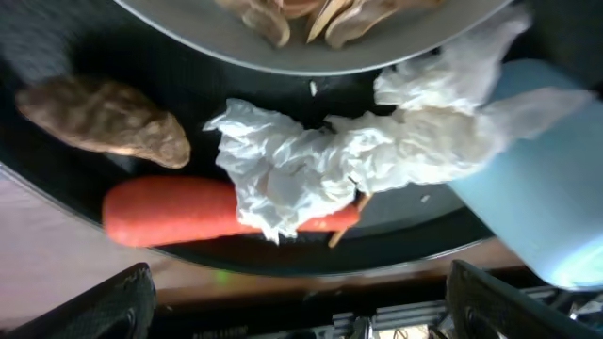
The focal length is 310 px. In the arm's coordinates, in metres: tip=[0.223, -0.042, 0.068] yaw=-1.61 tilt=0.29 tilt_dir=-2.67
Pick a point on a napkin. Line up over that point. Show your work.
Napkin: pixel (311, 164)
Where the gripper would land: (283, 157)
Offset right in the picture ~ 0.013 m
Offset up in the picture ~ -0.005 m
Picture right, in the arm's axes = (cos(yaw), sin(yaw)) = (cos(-1.61), sin(-1.61)) = (-0.039, -0.999)
Picture up, in the arm's axes = (-sin(yaw), cos(yaw)) = (0.999, -0.039)
Move = offset right * picture right + offset up * picture up = 0.013 * (-0.039, -0.999) + (-0.005) * (0.999, -0.039) = (-0.006, -0.013) m
New position = tip + move = (0.223, -0.042) + (-0.006, -0.013) = (0.217, -0.055) m
Distance to move = sqrt((-0.006)**2 + (-0.013)**2) = 0.014 m
Lined up before moving (within 0.02 m)? 0.014 < 0.02, so yes
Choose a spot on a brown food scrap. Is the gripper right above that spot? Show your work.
Brown food scrap: pixel (105, 116)
Where the gripper would land: (283, 157)
Offset right in the picture ~ -0.065 m
Offset up in the picture ~ 0.029 m
Picture right, in the arm's axes = (cos(yaw), sin(yaw)) = (cos(-1.61), sin(-1.61)) = (-0.039, -0.999)
Picture up, in the arm's axes = (-sin(yaw), cos(yaw)) = (0.999, -0.039)
Move = offset right * picture right + offset up * picture up = -0.065 * (-0.039, -0.999) + 0.029 * (0.999, -0.039) = (0.032, 0.064) m
New position = tip + move = (0.223, -0.042) + (0.032, 0.064) = (0.255, 0.022) m
Distance to move = sqrt(0.032**2 + 0.064**2) = 0.072 m
Lined up (within 0.02 m)? 0.072 >= 0.02, so no
